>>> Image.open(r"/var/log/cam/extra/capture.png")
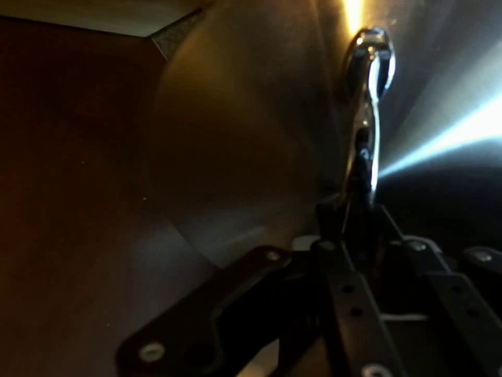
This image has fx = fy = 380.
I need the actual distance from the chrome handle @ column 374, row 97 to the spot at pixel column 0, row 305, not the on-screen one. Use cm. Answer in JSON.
{"result_cm": 22.8}
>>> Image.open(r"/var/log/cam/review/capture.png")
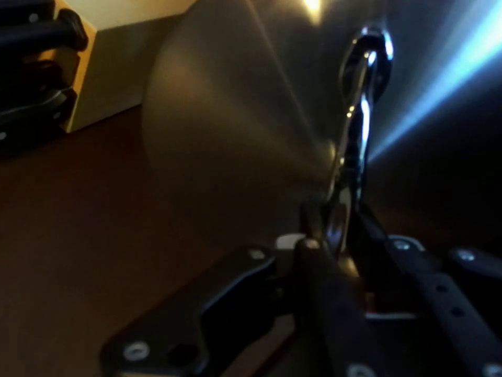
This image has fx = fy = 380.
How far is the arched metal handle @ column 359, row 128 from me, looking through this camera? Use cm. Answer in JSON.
{"result_cm": 14.2}
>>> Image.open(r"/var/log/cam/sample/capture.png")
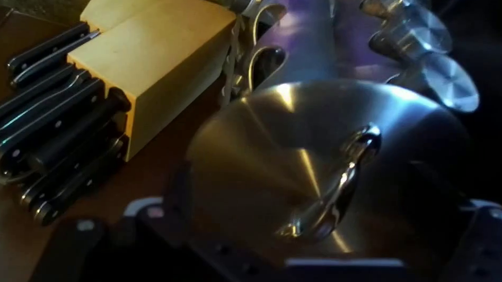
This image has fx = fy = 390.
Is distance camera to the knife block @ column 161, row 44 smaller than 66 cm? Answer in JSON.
{"result": true}
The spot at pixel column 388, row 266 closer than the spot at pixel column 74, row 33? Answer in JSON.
{"result": true}
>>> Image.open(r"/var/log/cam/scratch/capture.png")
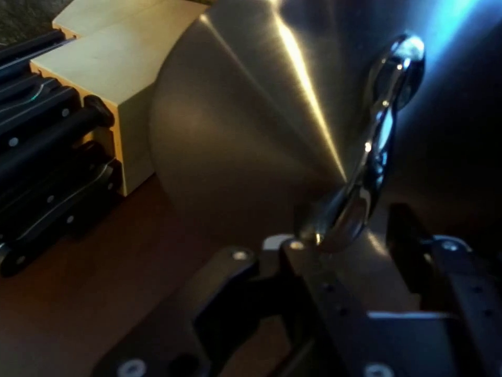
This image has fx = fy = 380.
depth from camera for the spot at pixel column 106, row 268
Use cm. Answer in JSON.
{"result_cm": 34.0}
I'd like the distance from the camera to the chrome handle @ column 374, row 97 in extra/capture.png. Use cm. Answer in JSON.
{"result_cm": 13.9}
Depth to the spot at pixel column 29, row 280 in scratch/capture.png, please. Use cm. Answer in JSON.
{"result_cm": 32.6}
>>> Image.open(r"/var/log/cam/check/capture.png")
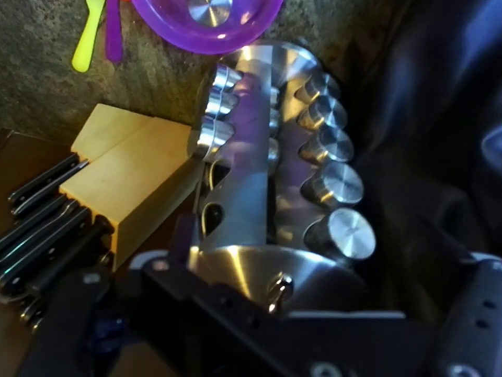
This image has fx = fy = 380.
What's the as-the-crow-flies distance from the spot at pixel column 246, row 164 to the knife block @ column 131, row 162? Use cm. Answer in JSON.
{"result_cm": 22.4}
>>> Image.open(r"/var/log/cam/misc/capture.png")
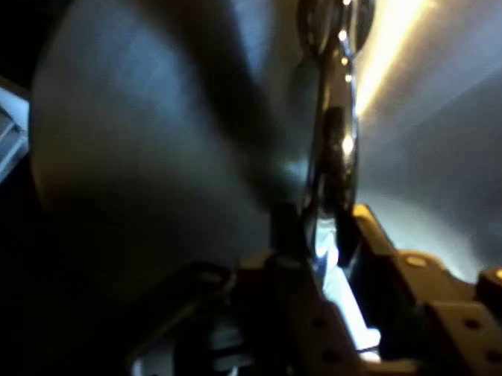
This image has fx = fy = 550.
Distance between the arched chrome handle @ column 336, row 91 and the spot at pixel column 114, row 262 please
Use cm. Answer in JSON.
{"result_cm": 9.2}
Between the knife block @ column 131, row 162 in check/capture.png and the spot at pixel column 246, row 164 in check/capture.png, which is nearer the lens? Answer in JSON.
{"result": "spot at pixel column 246, row 164 in check/capture.png"}
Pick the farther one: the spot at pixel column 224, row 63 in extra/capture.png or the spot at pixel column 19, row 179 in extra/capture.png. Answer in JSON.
{"result": "spot at pixel column 19, row 179 in extra/capture.png"}
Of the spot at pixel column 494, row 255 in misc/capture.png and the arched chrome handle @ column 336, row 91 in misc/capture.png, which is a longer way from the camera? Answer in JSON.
{"result": "spot at pixel column 494, row 255 in misc/capture.png"}
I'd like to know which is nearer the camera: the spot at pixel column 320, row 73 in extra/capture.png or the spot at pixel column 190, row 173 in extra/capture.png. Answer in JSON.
{"result": "spot at pixel column 320, row 73 in extra/capture.png"}
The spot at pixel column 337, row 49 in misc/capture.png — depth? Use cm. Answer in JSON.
{"result_cm": 14.6}
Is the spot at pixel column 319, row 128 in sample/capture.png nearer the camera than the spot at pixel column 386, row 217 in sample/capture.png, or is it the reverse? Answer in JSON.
{"result": "spot at pixel column 319, row 128 in sample/capture.png"}
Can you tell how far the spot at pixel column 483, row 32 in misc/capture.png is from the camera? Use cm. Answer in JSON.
{"result_cm": 15.4}
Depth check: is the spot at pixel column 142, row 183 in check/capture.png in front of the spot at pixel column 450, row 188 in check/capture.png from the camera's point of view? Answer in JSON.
{"result": false}
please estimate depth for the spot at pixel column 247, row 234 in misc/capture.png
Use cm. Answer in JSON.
{"result_cm": 17.7}
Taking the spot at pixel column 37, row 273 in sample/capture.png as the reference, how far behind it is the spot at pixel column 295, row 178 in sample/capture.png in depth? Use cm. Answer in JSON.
{"result_cm": 15.8}
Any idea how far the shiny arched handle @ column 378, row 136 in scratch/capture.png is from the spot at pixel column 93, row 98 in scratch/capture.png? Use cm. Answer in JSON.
{"result_cm": 25.1}
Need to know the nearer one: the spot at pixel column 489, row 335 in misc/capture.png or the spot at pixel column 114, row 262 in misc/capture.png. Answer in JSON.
{"result": "spot at pixel column 489, row 335 in misc/capture.png"}
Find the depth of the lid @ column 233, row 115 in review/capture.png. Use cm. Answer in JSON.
{"result_cm": 16.2}
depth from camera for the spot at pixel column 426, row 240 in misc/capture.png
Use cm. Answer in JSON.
{"result_cm": 18.9}
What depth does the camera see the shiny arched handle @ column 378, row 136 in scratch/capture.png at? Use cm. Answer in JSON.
{"result_cm": 13.7}
